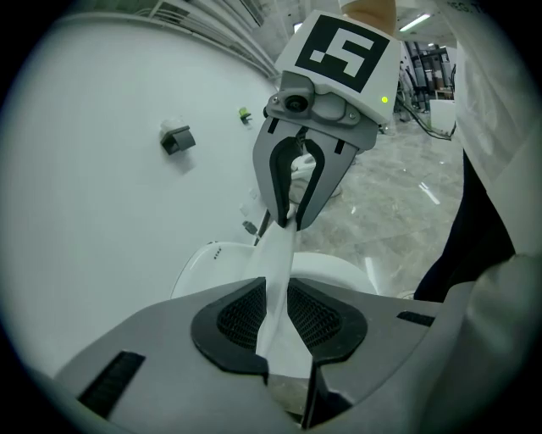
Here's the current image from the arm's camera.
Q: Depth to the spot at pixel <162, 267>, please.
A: 456 mm
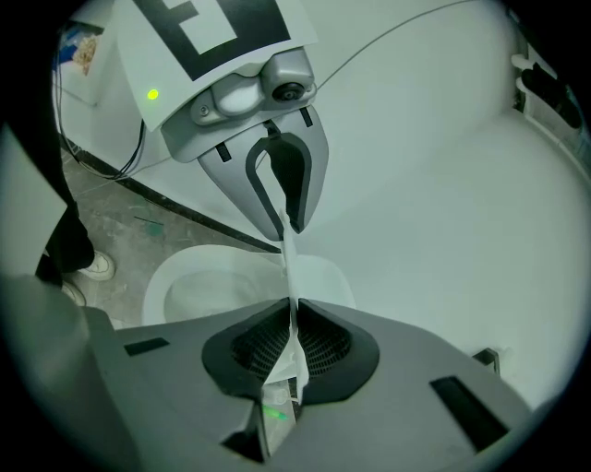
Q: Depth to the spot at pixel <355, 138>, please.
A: 496 mm
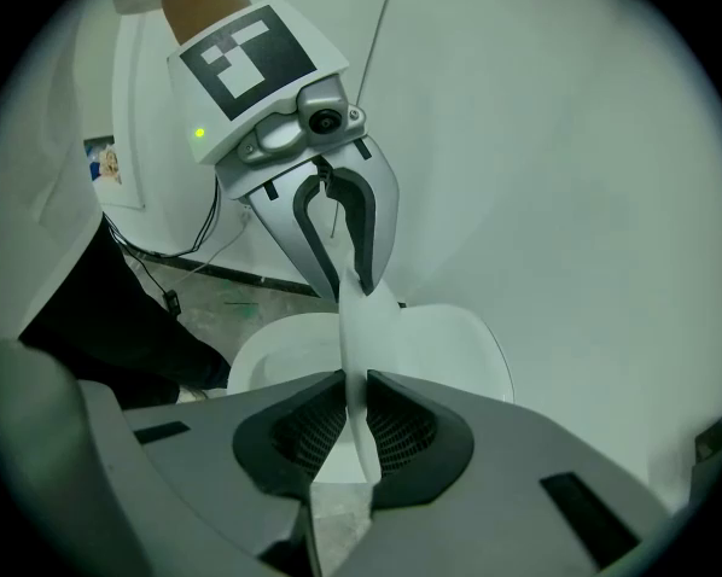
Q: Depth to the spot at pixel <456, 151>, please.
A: 437 mm
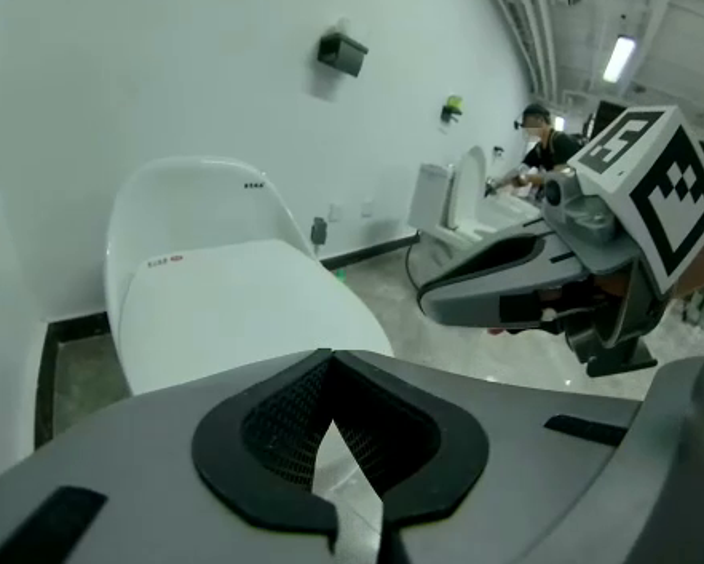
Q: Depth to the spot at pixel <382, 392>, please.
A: 86 mm
